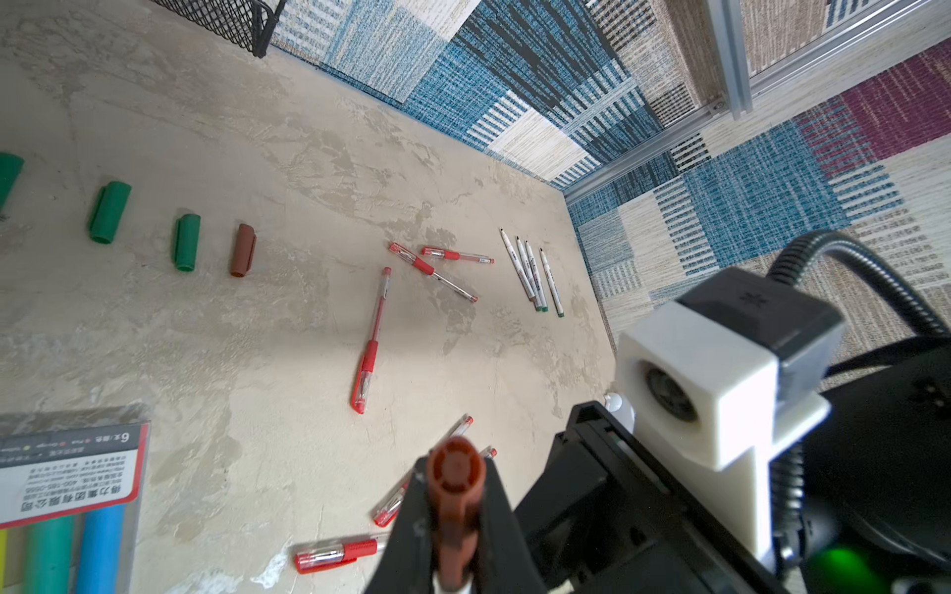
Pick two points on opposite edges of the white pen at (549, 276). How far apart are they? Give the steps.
Real size ~ 13.6 cm
Endpoints: (540, 248), (562, 317)
Apparent size = sqrt((562 - 540)**2 + (317 - 248)**2) = 72 px
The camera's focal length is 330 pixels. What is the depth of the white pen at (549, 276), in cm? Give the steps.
Depth = focal length * real size / apparent size = 330 * 13.6 / 72 = 62.3 cm
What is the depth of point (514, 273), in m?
0.58
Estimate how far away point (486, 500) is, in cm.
7.4
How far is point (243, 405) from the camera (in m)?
0.25
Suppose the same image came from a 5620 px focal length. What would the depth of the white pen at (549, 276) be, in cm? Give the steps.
Depth = focal length * real size / apparent size = 5620 * 13.6 / 72 = 1061.6 cm
